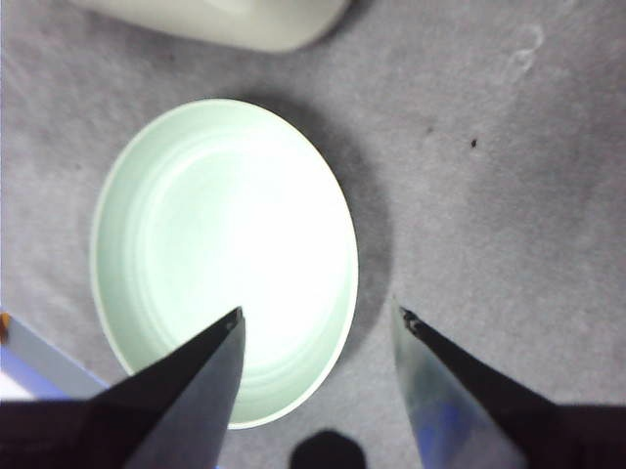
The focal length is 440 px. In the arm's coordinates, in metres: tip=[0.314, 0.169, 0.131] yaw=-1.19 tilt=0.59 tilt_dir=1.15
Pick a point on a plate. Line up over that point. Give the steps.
Plate: pixel (222, 214)
Spot straight below the gripper: (411, 288)
Gap right in the picture ≈ -0.126 m
Gap up in the picture ≈ 0.044 m
Picture right, in the arm's axes = (cos(yaw), sin(yaw)) = (cos(-1.19), sin(-1.19)) = (0.372, -0.928)
Picture up, in the arm's axes = (-sin(yaw), cos(yaw)) = (0.928, 0.372)
Move = gap right × picture right + gap up × picture up = -0.126 × (0.372, -0.928) + 0.044 × (0.928, 0.372) = (-0.006, 0.133) m
Target = tip + move = (0.314, 0.169) + (-0.006, 0.133) = (0.308, 0.302) m
Length of the move = √((-0.006)² + 0.133²) = 0.133 m
Already lined up (within 0.02 m)? 0.133 ≥ 0.02, so no
